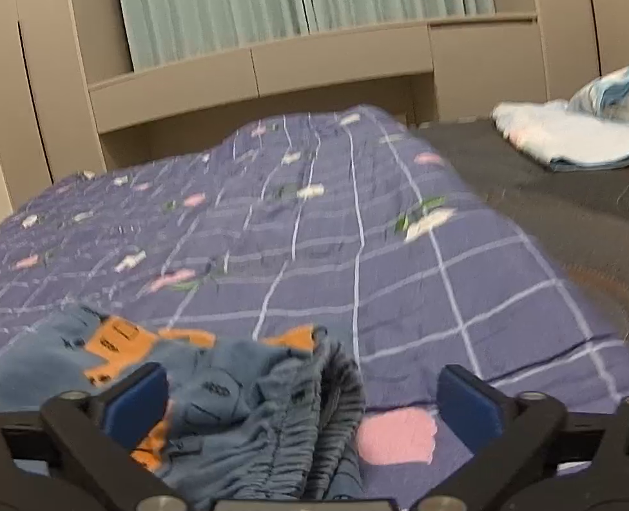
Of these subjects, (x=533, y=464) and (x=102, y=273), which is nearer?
(x=533, y=464)

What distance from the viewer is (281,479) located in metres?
0.150

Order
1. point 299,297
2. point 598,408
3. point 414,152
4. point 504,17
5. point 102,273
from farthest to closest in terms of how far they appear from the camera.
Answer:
1. point 504,17
2. point 414,152
3. point 102,273
4. point 299,297
5. point 598,408

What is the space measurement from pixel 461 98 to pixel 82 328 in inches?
68.08

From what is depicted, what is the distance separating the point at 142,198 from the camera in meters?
0.896

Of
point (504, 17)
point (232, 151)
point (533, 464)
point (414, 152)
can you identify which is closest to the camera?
point (533, 464)

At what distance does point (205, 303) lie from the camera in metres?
0.367

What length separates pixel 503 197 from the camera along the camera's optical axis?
620 millimetres

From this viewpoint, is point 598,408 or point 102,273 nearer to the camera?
point 598,408

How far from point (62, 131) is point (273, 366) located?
76.84 inches

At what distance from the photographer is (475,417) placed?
4.22 inches

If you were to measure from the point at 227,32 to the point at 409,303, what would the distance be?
6.877ft

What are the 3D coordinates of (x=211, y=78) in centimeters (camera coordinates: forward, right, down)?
(170.7, -39.1, -67.5)

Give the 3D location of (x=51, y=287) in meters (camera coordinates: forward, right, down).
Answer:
(0.516, -0.318, 0.039)

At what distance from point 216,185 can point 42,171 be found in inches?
56.61

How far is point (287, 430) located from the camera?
171 millimetres

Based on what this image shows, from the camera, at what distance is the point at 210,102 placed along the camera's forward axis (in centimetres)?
174.3

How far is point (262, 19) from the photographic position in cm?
202.6

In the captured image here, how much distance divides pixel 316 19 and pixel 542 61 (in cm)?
102.3

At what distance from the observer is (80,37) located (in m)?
1.649

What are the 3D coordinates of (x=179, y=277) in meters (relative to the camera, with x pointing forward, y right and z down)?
(0.430, -0.125, 0.020)

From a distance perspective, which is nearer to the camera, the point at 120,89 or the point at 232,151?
the point at 232,151

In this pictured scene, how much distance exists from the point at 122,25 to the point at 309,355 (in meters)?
2.404
